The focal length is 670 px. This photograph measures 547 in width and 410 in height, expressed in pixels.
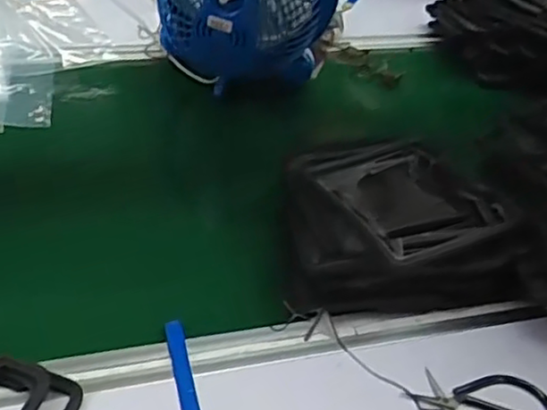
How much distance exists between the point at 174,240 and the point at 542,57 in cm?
56.4

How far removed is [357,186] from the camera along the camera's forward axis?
2.024ft

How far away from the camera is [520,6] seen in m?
0.973

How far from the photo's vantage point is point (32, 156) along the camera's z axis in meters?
0.760

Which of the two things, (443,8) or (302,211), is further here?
(443,8)

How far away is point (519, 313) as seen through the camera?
1.963 feet

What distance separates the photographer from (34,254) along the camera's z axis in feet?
2.372

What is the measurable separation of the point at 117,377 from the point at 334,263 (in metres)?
0.200

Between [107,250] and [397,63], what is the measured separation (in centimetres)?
52.8

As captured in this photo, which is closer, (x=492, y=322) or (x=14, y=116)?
(x=492, y=322)

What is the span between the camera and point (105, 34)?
0.959 metres

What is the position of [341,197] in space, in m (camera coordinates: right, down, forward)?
(0.060, -0.006, 0.594)

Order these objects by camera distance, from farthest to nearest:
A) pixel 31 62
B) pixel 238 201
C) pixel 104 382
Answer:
pixel 238 201
pixel 31 62
pixel 104 382

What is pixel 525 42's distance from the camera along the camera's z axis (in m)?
0.954

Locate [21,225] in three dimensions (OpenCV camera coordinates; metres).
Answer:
(-0.280, 0.023, 0.725)

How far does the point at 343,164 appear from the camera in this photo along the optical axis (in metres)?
0.639

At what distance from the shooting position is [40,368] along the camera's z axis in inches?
19.07

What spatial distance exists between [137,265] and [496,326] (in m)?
0.375

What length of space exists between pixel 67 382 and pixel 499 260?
1.168 feet

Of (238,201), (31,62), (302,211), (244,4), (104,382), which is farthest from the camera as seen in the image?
(238,201)

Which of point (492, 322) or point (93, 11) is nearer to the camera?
point (492, 322)

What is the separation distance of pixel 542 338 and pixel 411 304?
0.395ft

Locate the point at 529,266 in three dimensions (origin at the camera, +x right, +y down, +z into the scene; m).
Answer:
(0.220, 0.053, 0.589)
